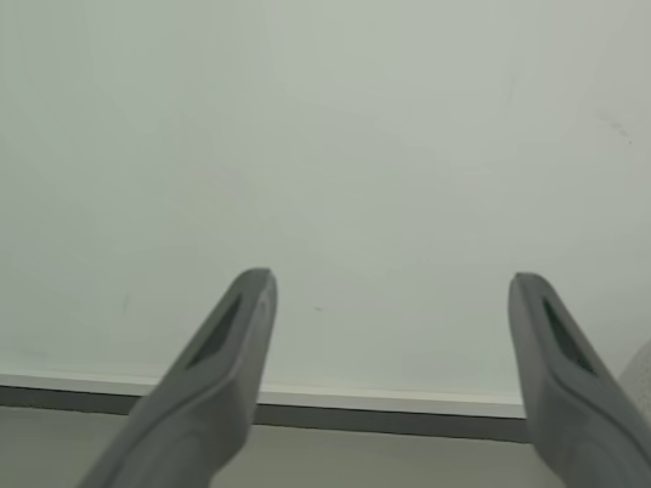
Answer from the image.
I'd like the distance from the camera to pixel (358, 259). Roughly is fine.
~29in.
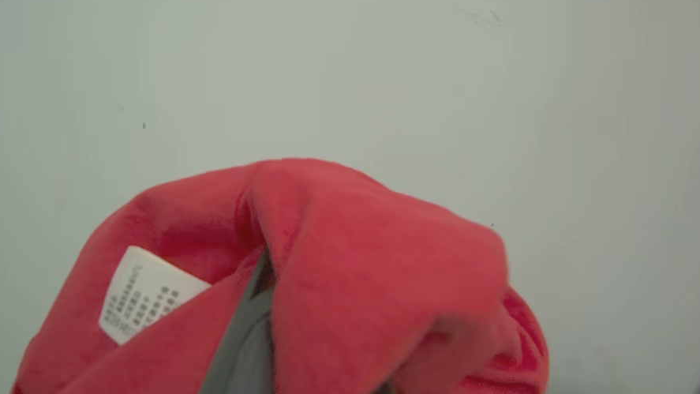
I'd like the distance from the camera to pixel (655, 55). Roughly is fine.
~24in.
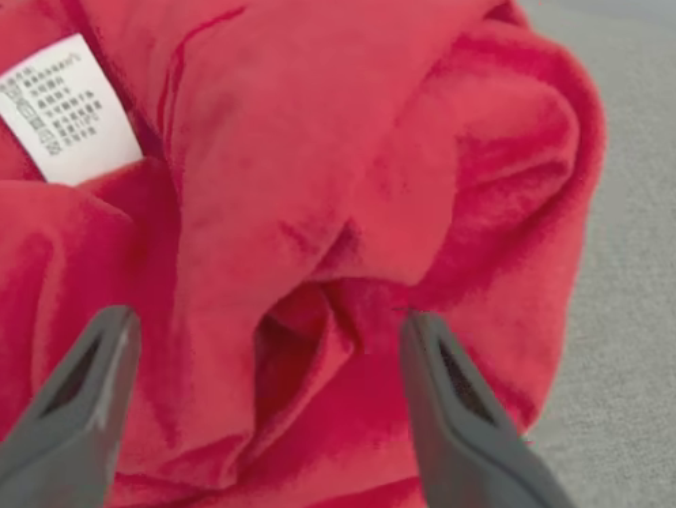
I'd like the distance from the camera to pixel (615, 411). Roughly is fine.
~9in.
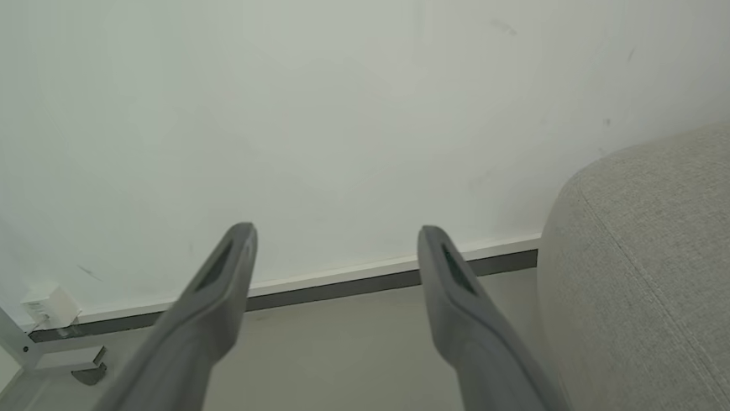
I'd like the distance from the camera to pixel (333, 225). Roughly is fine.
~30in.
